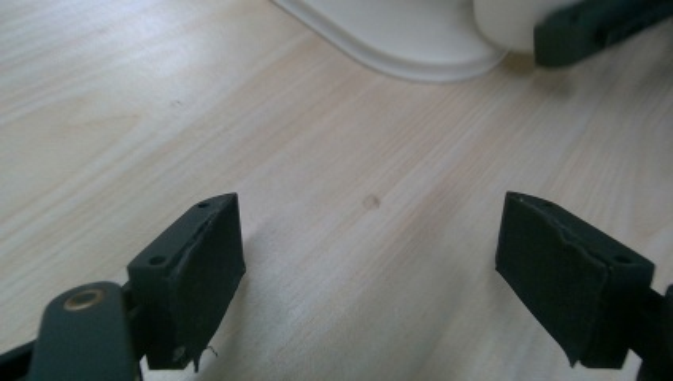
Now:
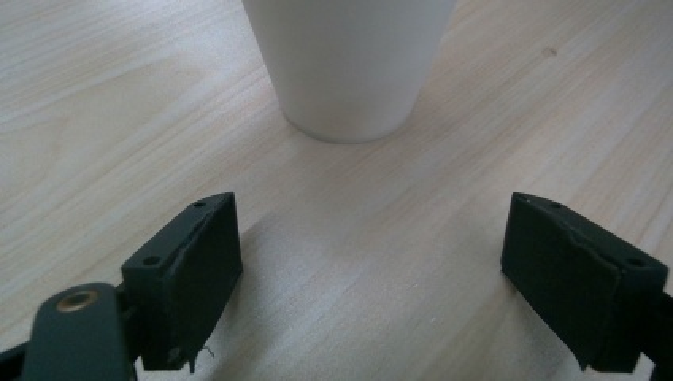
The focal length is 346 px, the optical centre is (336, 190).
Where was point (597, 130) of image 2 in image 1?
[410, 326]
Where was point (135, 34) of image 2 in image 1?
out of view
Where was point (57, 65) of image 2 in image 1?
out of view
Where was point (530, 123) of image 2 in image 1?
[329, 320]
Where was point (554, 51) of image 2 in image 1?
[380, 198]
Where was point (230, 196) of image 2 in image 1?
on the gripper
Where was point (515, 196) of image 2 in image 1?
on the gripper
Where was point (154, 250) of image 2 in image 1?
on the gripper
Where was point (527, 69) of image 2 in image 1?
[342, 229]
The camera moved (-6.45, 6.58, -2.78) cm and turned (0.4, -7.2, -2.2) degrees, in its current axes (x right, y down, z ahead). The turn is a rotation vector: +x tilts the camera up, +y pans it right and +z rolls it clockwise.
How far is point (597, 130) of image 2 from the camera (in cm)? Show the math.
In image 1: (410, 326)
Lens distortion: small
Without the rotation = (410, 326) rotated by (-0.4, 7.2, 2.2) degrees = (452, 337)
Parallax in y = 337 - 130 = 207 px
Pixels from centre = 337 - 190 = 147 px
Depth = (focal length * move down - pixels from centre * move ahead) / parallax = (346 * 6.58 - 147 * (-2.78)) / 207 = (2276.68 - (-408.66)) / 207 = 2685.34 / 207 = 13.0 cm
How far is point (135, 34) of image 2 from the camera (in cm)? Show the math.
In image 1: out of view, so can't triangulate
Estimated depth: about 15.6 cm
